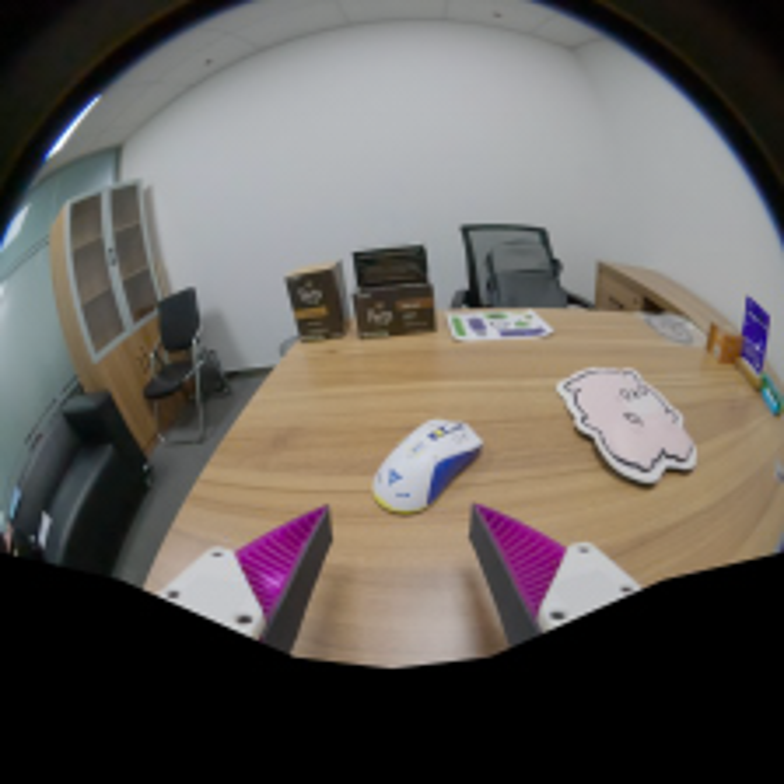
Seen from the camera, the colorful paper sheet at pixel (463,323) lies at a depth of 23 in.
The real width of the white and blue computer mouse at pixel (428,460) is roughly 2 in.
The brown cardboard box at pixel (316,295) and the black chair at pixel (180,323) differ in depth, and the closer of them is the brown cardboard box.
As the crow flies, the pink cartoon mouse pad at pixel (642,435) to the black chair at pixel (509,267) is 41 in.
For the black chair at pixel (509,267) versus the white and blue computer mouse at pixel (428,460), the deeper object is the black chair.
